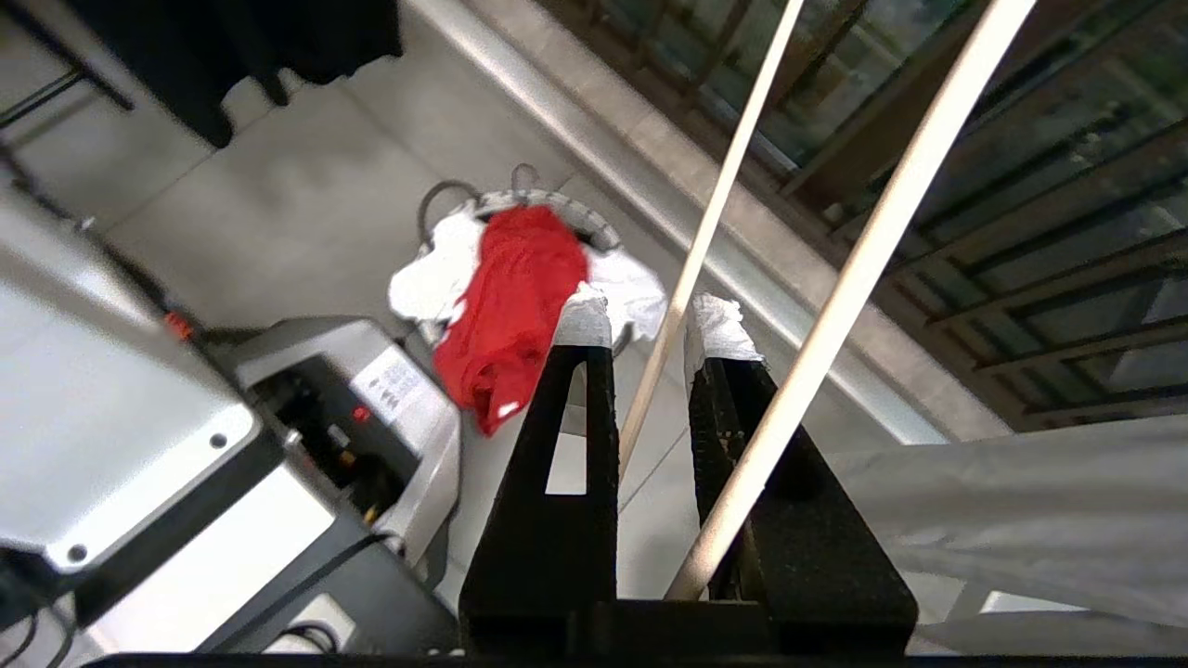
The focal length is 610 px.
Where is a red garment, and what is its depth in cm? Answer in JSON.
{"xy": [493, 351], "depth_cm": 103.5}
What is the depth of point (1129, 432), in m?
0.533
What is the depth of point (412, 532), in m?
1.034
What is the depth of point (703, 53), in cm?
112.7
